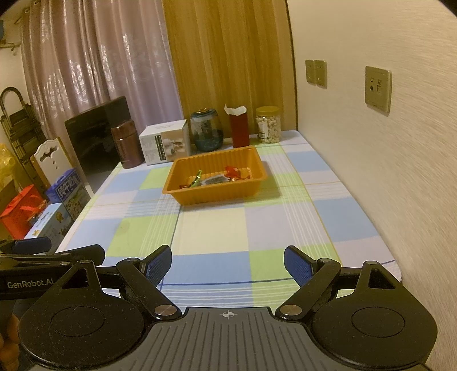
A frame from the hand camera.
Which way, left or right, should the brown canister be dragged across the image to reach the orange plastic tray seen at (245, 159)? -> right
Which way must the orange plastic tray seen at (245, 159) move to reach the white box seen at (165, 142), left or right? -> left
With the gripper camera view in mind, would the orange plastic tray seen at (245, 159) be wider than 20 cm? True or false? -> true
